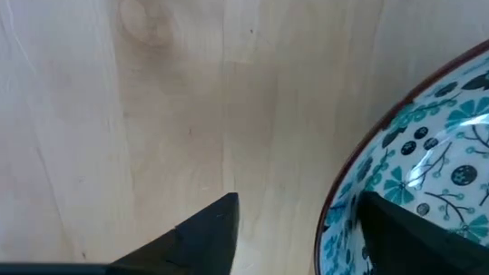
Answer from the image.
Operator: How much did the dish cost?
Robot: Can't tell from the photo.
Operator: Find the gripper displacement, left-right and up-down in the camera view, that aligns it with the teal bowl at [442, 196]. No need to be exact.
Robot: Move 58 mm right and 2 mm up to align with the teal bowl at [442, 196].
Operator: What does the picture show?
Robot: A white dish with a teal and dark floral pattern and a brown rim sits on a light wooden surface, with black gripper fingers at the bottom.
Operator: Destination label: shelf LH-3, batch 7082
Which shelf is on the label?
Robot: The label says shelf LH-3.
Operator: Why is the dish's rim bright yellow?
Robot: The dish's rim isn't yellow; it's dark brown.
